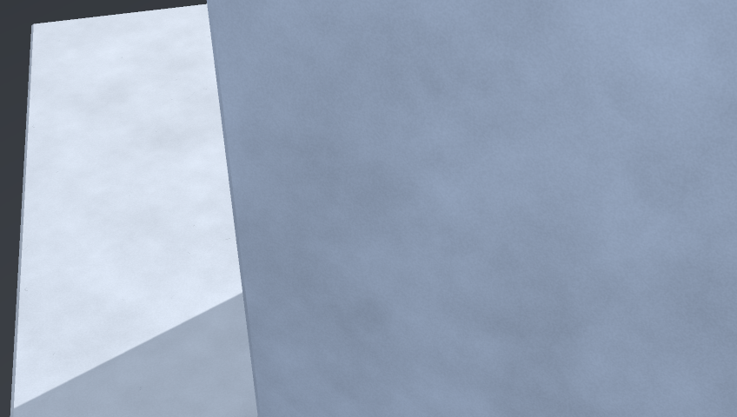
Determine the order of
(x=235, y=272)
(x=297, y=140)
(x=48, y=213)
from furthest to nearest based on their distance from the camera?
(x=48, y=213) → (x=235, y=272) → (x=297, y=140)

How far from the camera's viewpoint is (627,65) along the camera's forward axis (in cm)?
36.3

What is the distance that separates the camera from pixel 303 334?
50.7 cm

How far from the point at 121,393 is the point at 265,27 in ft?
0.881

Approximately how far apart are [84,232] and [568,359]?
37.4cm

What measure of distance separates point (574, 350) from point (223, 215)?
0.343 metres

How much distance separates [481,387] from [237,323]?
8.83 inches

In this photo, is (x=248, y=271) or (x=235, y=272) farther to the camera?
(x=235, y=272)

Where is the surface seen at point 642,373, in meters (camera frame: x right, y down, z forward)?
(0.092, 0.055, 0.426)

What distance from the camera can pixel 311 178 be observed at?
0.454m

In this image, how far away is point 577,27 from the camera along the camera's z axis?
1.194ft

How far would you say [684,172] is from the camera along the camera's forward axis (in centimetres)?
37.3

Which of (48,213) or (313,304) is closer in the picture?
(313,304)

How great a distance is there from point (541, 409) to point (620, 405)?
1.29 inches

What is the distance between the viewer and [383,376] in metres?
0.496

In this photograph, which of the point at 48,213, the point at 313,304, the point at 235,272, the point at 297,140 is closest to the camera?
the point at 297,140

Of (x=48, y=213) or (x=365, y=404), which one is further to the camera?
(x=48, y=213)

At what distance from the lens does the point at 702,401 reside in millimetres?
420

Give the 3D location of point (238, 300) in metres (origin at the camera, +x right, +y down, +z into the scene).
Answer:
(-0.069, 0.049, 0.681)

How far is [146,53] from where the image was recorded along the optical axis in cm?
88.9

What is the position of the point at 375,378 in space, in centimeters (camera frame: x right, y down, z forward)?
(0.3, 6.6, 49.9)

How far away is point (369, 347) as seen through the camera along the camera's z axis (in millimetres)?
491

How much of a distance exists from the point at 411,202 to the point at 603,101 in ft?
0.288
